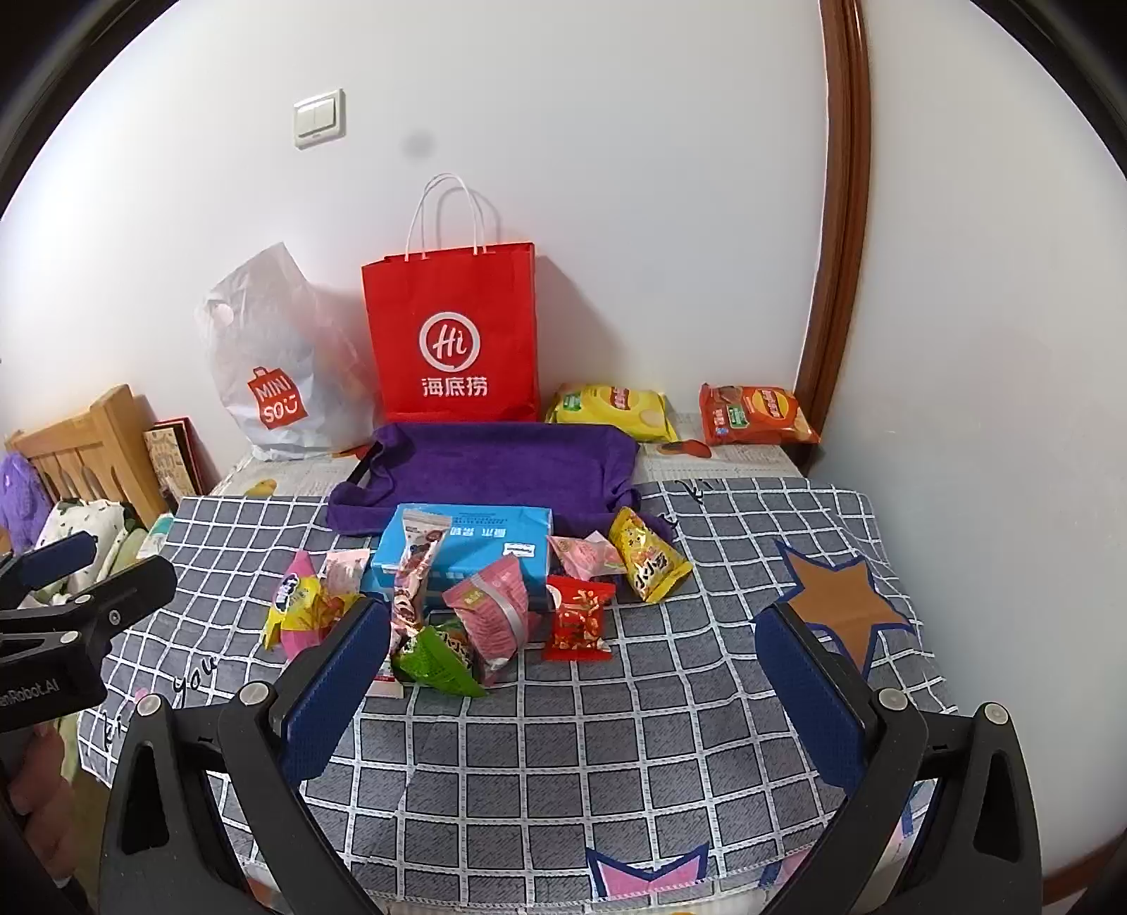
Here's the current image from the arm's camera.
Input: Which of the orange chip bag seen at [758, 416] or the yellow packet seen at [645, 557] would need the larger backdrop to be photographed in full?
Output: The orange chip bag.
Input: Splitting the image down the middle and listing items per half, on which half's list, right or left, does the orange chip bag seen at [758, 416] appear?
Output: Right.
